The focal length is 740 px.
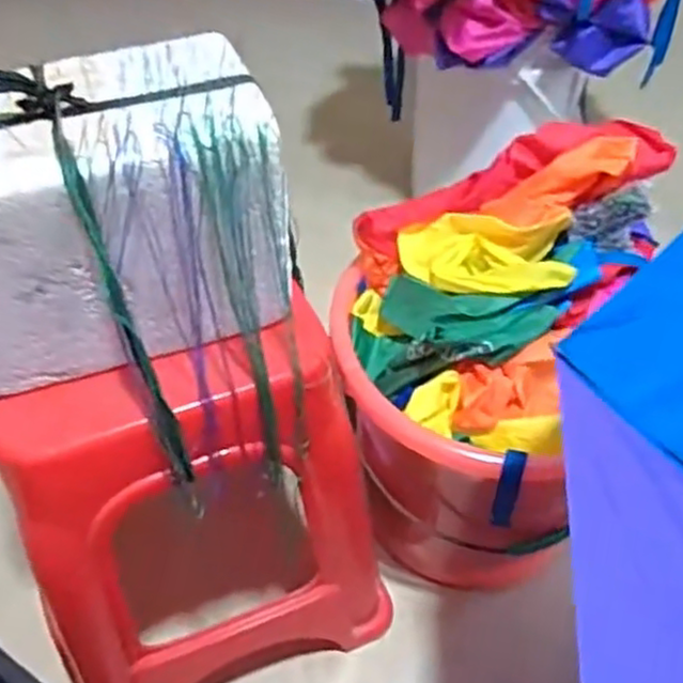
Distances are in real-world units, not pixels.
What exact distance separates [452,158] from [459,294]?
0.708 meters

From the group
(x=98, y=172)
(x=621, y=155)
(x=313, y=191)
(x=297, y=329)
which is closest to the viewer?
(x=98, y=172)

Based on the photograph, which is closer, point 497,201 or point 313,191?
point 497,201

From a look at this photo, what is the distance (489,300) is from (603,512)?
37.3 cm

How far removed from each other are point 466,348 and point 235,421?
0.269m

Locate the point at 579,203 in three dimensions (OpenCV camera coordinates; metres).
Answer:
(0.262, -0.150, 0.848)

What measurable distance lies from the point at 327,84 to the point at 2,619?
1.292 m

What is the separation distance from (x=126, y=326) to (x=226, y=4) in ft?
4.668

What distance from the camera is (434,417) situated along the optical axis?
755 millimetres

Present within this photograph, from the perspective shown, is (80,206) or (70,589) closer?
(80,206)

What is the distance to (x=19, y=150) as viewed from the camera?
50.2 centimetres

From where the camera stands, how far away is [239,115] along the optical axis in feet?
1.684

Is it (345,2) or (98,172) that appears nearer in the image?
(98,172)

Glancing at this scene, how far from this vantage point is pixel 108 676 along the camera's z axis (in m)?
0.766

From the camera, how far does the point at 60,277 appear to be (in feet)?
1.739

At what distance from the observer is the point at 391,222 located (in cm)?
91.0

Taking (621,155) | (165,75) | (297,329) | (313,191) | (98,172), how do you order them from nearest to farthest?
(98,172)
(165,75)
(297,329)
(621,155)
(313,191)

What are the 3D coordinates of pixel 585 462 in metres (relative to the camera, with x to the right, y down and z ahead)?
(0.156, 0.078, 0.480)

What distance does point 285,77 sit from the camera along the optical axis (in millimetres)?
1754

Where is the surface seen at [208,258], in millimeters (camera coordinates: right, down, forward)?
(-99, -61, 554)

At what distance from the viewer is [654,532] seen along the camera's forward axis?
489 mm

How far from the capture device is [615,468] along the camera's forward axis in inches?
19.62

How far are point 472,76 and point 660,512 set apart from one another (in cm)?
105.3
